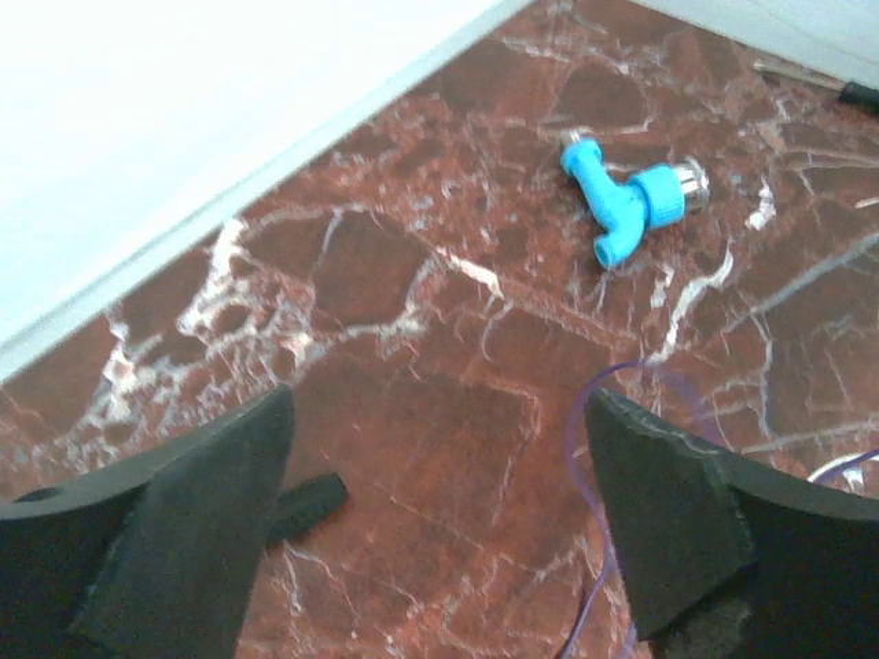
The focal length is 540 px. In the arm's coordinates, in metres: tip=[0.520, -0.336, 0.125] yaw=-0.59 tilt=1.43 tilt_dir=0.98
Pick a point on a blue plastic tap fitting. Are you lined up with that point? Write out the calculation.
Blue plastic tap fitting: pixel (625, 205)
Going straight down, the gripper lands at: (422, 509)
Error right in the picture ≈ 0.125 m
Error up in the picture ≈ 0.182 m
Picture right, in the arm's axes = (cos(yaw), sin(yaw)) = (cos(-0.59), sin(-0.59)) = (0.831, -0.556)
Picture up, in the arm's axes = (-sin(yaw), cos(yaw)) = (0.556, 0.831)
Move = error right × picture right + error up × picture up = 0.125 × (0.831, -0.556) + 0.182 × (0.556, 0.831) = (0.205, 0.082) m
Target = tip + move = (0.520, -0.336) + (0.205, 0.082) = (0.725, -0.254) m
Distance to move = √(0.205² + 0.082²) = 0.221 m
Lined up (within 0.02 m)? 0.221 ≥ 0.02, so no
